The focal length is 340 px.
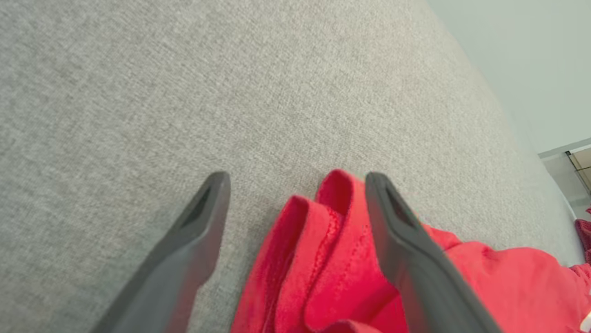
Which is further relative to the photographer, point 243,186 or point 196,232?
point 243,186

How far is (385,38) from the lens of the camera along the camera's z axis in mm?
235

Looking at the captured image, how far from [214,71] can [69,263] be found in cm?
8.4

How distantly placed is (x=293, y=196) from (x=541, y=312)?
21.1 centimetres

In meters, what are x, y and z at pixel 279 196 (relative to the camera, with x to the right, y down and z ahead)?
(-0.007, 0.013, 0.142)

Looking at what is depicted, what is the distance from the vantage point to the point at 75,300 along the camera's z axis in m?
0.10

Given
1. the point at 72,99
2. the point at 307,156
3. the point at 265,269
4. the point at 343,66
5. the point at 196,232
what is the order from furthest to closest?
the point at 343,66 > the point at 307,156 > the point at 265,269 > the point at 72,99 > the point at 196,232

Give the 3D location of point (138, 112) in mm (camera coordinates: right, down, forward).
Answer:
(-53, -18, 113)

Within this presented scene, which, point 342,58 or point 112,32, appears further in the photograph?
point 342,58

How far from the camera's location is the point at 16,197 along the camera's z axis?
0.09 m

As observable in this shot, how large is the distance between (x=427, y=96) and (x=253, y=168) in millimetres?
171

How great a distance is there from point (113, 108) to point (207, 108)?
0.03 metres

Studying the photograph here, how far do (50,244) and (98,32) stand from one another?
7.0cm

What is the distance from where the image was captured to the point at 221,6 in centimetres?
14.5

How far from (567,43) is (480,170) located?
0.58 metres

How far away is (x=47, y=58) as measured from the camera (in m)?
0.10

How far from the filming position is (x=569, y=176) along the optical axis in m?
2.98

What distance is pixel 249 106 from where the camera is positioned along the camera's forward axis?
0.464 ft

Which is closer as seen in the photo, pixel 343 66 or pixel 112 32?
pixel 112 32

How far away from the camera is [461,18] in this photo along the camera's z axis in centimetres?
65.3

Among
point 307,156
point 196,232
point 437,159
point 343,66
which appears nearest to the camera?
point 196,232

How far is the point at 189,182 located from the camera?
120 millimetres

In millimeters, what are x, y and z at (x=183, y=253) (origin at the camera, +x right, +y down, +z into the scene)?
(-25, 19, 74)
